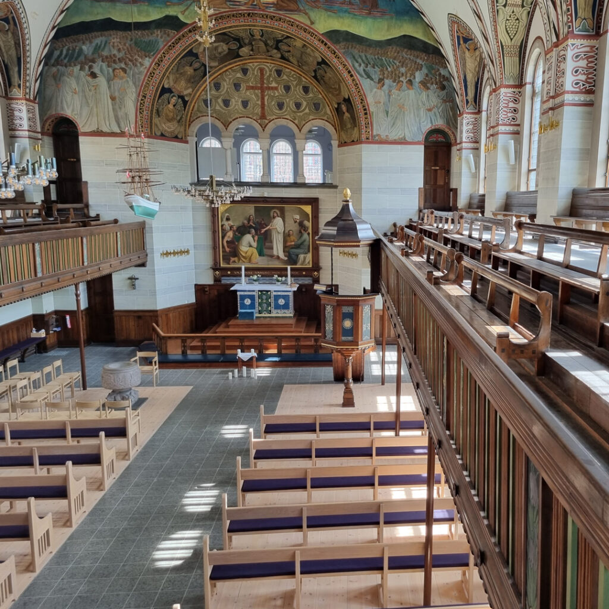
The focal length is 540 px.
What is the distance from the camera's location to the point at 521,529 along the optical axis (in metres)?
2.15

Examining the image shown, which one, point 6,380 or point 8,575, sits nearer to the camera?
point 8,575

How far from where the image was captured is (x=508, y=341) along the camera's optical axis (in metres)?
2.92

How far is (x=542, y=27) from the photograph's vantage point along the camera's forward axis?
11.7 metres

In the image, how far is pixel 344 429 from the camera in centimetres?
991

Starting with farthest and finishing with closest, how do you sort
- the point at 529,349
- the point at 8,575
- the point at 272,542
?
the point at 272,542, the point at 8,575, the point at 529,349

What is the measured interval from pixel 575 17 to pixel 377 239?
203 inches

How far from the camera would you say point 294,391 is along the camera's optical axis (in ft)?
44.1

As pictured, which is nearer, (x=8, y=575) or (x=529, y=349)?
(x=529, y=349)

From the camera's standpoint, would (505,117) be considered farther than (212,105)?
No

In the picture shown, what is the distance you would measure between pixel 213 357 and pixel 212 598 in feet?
33.8

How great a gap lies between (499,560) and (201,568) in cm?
528

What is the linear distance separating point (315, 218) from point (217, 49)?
655cm

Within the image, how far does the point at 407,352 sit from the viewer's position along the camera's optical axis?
618 centimetres

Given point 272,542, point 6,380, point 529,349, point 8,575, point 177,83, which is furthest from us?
point 177,83

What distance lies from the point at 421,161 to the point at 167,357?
10.4 m

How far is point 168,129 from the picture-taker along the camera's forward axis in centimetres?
1853

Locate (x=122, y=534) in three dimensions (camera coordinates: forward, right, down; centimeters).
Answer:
(755, -253, 320)

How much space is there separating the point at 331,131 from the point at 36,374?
1277cm

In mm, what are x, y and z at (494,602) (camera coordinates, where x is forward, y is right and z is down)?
(2531, 886, 1391)

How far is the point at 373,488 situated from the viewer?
7855 millimetres

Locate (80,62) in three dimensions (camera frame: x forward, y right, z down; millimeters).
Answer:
(17062, -7040, -7600)

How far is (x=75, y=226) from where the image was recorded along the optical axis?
14.6 meters
